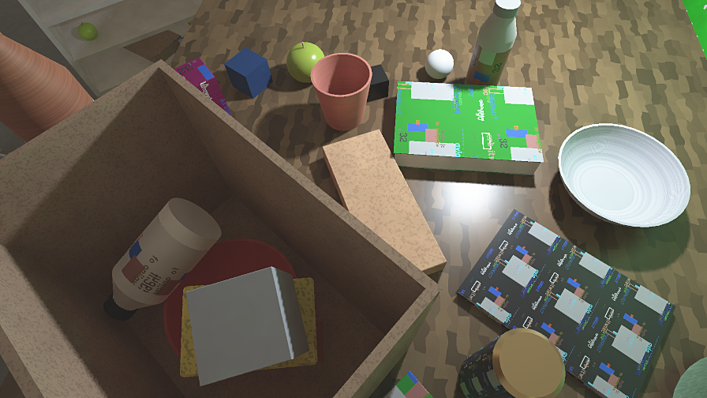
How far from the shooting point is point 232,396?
1.342 feet

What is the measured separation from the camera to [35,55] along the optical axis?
1.173 feet

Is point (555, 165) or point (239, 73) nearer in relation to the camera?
point (555, 165)

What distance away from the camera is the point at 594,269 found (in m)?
0.456

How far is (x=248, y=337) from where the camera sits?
0.246 metres

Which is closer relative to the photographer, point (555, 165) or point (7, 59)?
point (7, 59)

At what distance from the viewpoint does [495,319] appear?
1.447ft

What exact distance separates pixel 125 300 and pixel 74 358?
103 mm

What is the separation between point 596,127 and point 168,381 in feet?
1.933

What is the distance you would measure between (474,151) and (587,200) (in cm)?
15.5

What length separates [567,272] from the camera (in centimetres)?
45.5

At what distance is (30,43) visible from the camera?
1805 millimetres

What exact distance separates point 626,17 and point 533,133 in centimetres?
35.8

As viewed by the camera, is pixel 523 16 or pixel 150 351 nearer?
pixel 150 351

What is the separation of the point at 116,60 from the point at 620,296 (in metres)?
1.958

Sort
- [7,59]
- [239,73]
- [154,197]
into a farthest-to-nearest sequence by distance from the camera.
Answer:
[239,73]
[154,197]
[7,59]

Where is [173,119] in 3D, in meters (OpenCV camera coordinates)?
(-0.173, -0.077, 0.384)

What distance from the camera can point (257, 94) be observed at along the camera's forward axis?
619 millimetres

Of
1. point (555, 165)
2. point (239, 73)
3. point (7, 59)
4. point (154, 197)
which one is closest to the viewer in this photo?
point (7, 59)

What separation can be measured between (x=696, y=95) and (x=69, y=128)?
794 mm

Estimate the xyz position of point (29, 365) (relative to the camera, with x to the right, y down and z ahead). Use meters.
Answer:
(-0.185, 0.095, 0.227)

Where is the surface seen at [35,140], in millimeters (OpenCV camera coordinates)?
(-243, -45, 304)

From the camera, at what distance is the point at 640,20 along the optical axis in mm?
679
